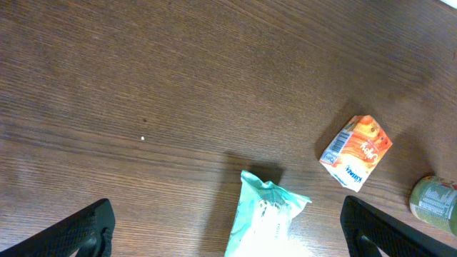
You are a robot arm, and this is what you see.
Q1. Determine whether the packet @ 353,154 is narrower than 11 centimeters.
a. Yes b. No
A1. a

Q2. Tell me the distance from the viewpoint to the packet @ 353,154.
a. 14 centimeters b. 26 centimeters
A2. b

